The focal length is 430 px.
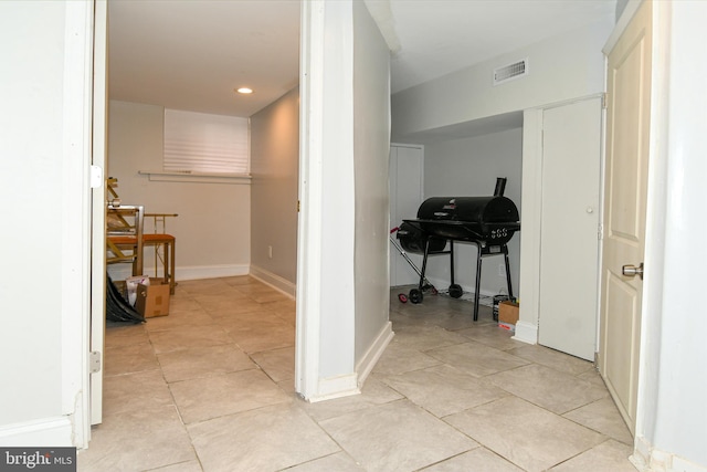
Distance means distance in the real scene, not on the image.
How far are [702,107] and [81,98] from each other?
2259mm

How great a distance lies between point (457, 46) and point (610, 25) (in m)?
1.00

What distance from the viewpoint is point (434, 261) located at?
17.1ft

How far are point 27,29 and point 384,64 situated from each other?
6.77 ft

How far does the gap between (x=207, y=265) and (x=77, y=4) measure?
437 cm

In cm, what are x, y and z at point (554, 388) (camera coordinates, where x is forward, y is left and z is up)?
(238, -111, -84)

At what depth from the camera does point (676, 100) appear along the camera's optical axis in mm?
1562

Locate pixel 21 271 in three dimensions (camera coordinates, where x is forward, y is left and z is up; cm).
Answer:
(157, 121, -13)

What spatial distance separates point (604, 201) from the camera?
8.18 feet

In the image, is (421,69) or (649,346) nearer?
(649,346)

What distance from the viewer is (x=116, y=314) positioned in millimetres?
3496

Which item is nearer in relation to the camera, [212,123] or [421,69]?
[421,69]

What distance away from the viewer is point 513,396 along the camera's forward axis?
89.3 inches

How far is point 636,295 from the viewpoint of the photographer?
184cm

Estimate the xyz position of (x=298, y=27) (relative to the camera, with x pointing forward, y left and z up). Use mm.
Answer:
(2971, 377, 1439)

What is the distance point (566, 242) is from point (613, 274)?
0.72 meters

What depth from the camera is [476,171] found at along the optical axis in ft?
15.2

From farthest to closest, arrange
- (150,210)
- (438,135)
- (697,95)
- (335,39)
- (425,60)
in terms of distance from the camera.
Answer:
1. (150,210)
2. (438,135)
3. (425,60)
4. (335,39)
5. (697,95)

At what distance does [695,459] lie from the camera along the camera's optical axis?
155 cm

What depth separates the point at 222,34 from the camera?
309 centimetres

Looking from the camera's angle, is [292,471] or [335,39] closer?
[292,471]

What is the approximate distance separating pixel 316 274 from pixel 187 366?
114cm

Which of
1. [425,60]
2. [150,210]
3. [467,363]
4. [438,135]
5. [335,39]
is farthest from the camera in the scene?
[150,210]
